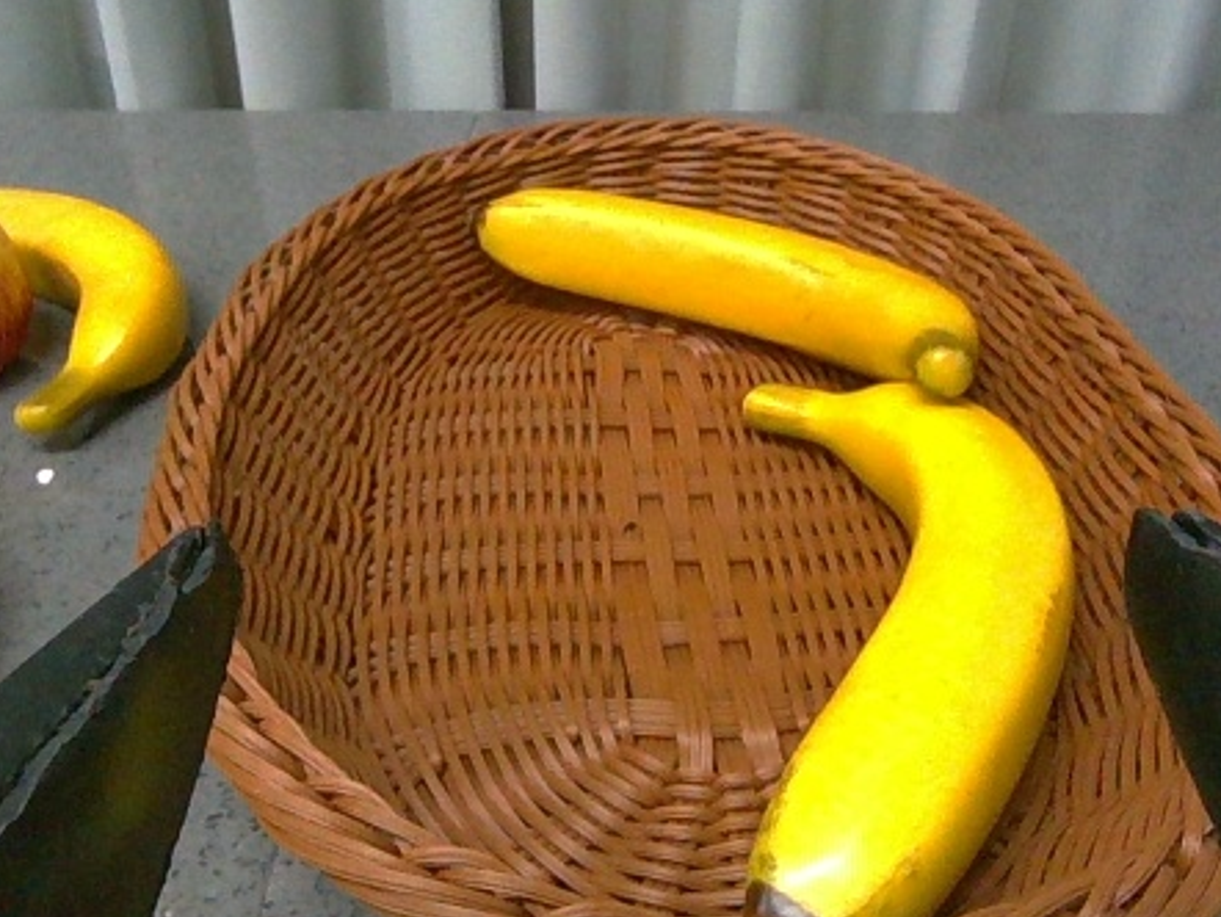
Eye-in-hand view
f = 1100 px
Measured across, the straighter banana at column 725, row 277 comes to 4.0 cm.
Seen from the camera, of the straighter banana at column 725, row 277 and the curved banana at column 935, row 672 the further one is the straighter banana.
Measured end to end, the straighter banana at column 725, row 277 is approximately 17.6 cm.
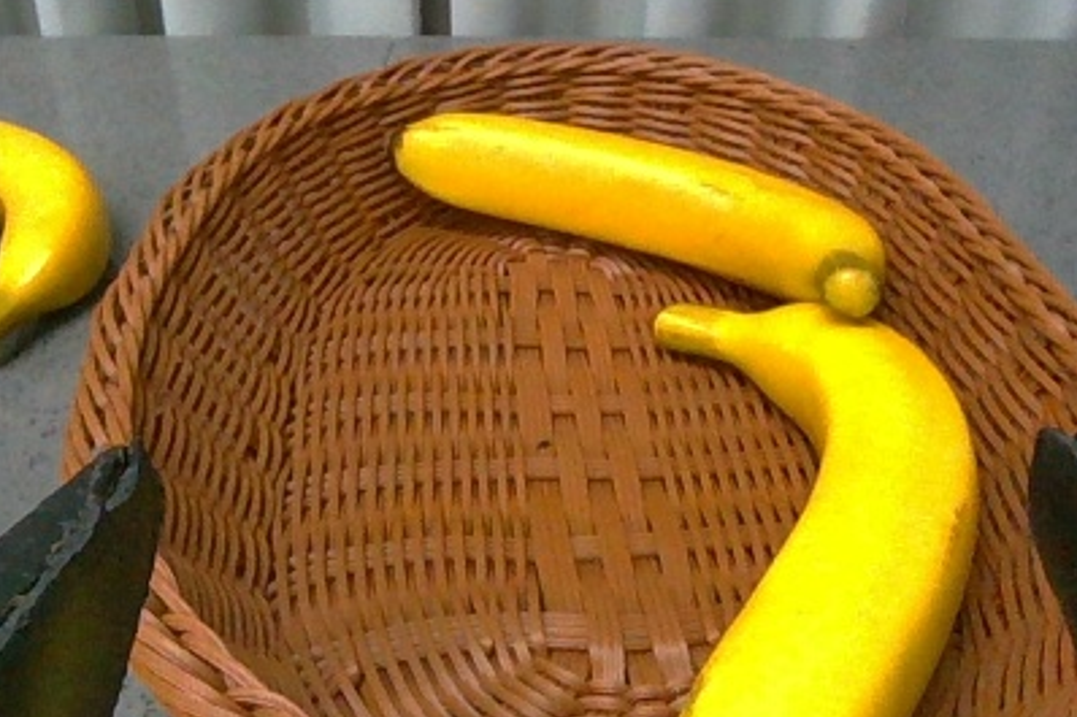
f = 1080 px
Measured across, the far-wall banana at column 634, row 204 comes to 3.9 cm.
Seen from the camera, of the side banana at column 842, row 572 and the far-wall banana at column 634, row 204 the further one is the far-wall banana.
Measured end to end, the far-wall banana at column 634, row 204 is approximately 17.6 cm.
